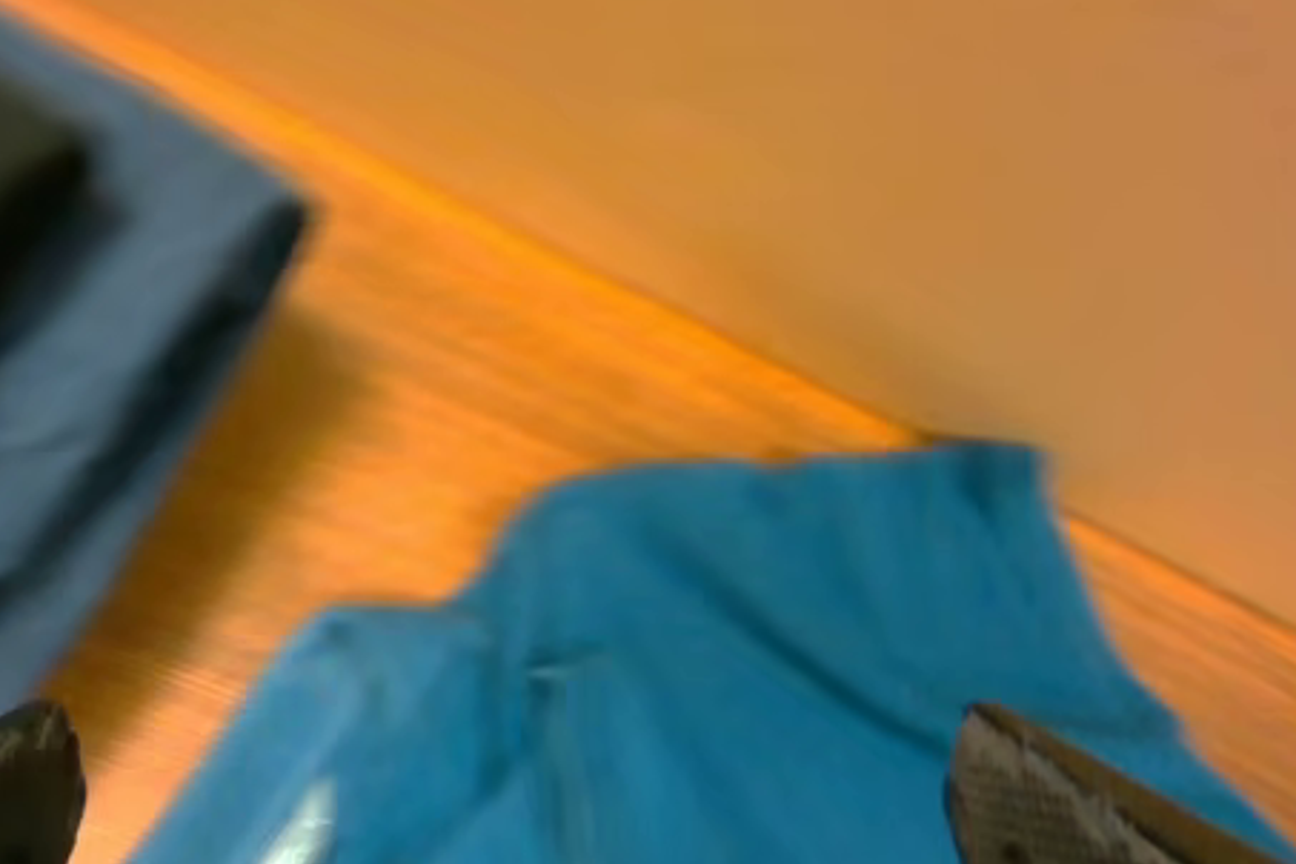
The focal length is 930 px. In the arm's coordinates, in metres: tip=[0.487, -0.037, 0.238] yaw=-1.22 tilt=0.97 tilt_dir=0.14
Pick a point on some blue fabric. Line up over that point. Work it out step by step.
Blue fabric: at (630, 745)
Spot straight below the gripper: (297, 849)
Error right in the image ≈ 0.118 m
Error up in the image ≈ 0.039 m
Image right, in the arm's axes = (cos(yaw), sin(yaw)) = (cos(-1.22), sin(-1.22)) = (0.344, -0.939)
Image up, in the arm's axes = (-sin(yaw), cos(yaw)) = (0.939, 0.344)
Move = error right * image right + error up * image up = 0.118 * (0.344, -0.939) + 0.039 * (0.939, 0.344) = (0.077, -0.097) m
Goal = tip + move = (0.487, -0.037) + (0.077, -0.097) = (0.564, -0.134) m
Length of the move = sqrt(0.077^2 + (-0.097)^2) = 0.124 m
Lined up before the move (within 0.02 m)? 0.124 >= 0.02, so no
